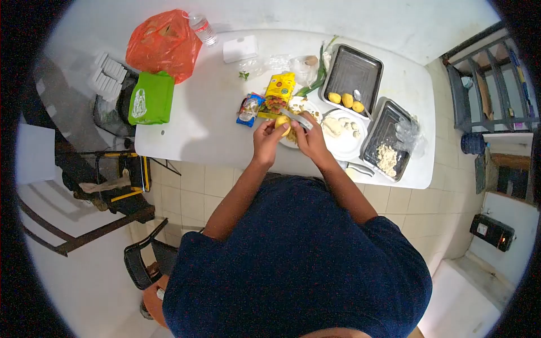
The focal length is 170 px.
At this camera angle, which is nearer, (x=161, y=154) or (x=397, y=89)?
(x=397, y=89)

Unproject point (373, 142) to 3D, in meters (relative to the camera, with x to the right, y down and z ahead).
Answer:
(0.428, -0.119, 0.713)

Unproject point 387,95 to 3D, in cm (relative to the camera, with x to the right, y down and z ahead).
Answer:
(52.9, -36.2, 67.8)

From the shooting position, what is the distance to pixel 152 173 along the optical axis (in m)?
1.514

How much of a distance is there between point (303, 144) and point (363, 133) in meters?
0.416

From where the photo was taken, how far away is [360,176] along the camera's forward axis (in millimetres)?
708

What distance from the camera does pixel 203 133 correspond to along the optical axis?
76.6 cm

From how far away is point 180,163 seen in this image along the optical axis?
4.926 feet

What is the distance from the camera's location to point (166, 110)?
2.336 feet

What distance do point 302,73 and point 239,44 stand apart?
1.165 feet

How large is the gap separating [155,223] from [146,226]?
0.186 m

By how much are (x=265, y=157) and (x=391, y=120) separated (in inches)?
26.16

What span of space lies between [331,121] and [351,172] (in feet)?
0.785

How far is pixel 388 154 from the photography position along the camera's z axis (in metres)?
0.694

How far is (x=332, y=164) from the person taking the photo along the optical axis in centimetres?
45.5

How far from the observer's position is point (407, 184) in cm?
68.1

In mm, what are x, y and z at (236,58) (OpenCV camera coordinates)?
(-215, -539, 703)

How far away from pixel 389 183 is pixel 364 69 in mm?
566

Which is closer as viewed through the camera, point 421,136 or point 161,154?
point 421,136

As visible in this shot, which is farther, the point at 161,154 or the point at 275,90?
the point at 161,154

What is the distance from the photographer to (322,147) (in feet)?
1.490
